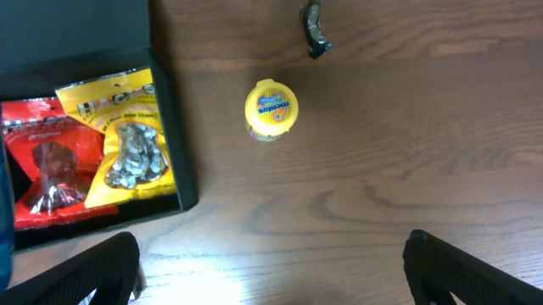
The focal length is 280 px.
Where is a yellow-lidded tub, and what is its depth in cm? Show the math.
Location: (272, 102)
Edge pixels: (245, 110), (298, 110)
Size in the image = 298 − 245 = 53 px
Physical size ≈ 5.5 cm
Depth = focal length × physical size / size in the image = 280 × 5.5 / 53 = 29.1 cm
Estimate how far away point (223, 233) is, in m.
0.36
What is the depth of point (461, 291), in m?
0.07
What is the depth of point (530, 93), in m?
0.42
